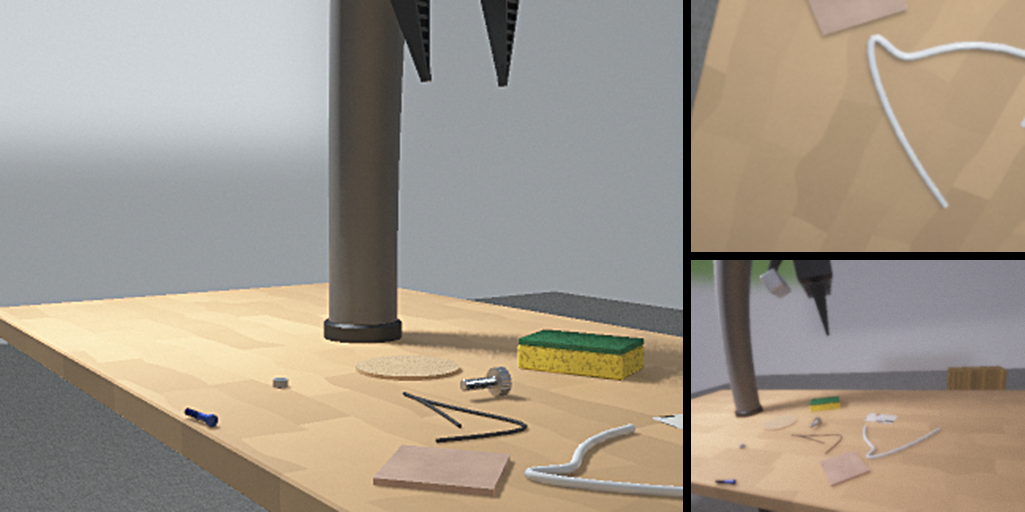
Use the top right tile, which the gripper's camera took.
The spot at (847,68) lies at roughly thirteen inches from the camera.
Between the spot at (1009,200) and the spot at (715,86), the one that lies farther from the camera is the spot at (1009,200).
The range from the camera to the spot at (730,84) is fourteen inches.
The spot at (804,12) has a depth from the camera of twelve inches.
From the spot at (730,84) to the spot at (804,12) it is four inches.
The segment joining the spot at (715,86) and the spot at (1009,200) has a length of twelve inches.
